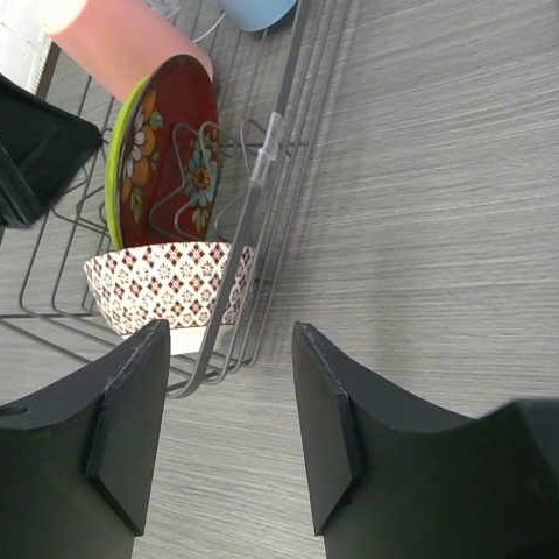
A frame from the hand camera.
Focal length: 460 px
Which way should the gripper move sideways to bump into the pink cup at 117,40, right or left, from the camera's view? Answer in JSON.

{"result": "left"}

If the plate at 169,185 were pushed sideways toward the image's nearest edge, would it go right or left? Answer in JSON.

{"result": "left"}

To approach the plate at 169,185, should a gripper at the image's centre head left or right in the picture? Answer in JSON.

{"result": "left"}

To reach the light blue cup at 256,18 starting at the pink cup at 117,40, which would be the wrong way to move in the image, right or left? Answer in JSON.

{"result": "left"}

